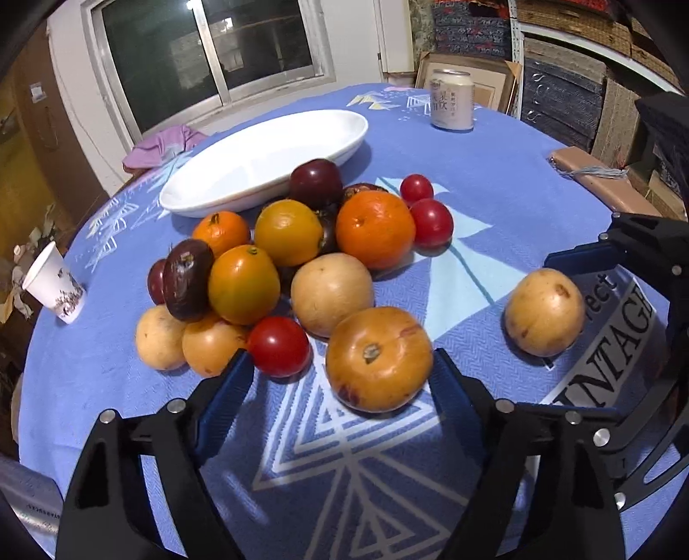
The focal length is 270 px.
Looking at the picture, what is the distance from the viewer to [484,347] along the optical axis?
0.119 metres

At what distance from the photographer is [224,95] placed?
1.038 meters

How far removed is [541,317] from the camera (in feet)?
0.306

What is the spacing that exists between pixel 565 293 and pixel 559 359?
42 millimetres

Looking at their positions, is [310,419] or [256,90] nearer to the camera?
[310,419]

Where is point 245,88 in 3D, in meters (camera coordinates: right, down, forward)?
(-0.508, -1.038, 1.064)

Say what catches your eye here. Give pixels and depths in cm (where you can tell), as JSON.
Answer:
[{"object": "brownish-orange fruit", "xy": [379, 358], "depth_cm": 9.3}, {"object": "window", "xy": [215, 56]}, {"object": "white dish", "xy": [267, 151], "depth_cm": 32.6}, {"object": "cup", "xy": [54, 280]}]

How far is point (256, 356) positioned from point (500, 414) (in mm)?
103

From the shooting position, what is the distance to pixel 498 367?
4.37 inches

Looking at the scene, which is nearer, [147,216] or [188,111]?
[147,216]

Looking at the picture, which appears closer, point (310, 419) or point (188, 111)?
point (310, 419)

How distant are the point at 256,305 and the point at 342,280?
1.67 inches

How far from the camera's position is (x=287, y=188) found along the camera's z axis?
200mm

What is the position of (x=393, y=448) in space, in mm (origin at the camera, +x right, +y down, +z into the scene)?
(23, 72, 98)

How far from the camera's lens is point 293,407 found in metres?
0.119

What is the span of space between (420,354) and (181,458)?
0.087 meters

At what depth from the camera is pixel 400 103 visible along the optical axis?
416 mm

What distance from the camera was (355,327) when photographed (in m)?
0.103
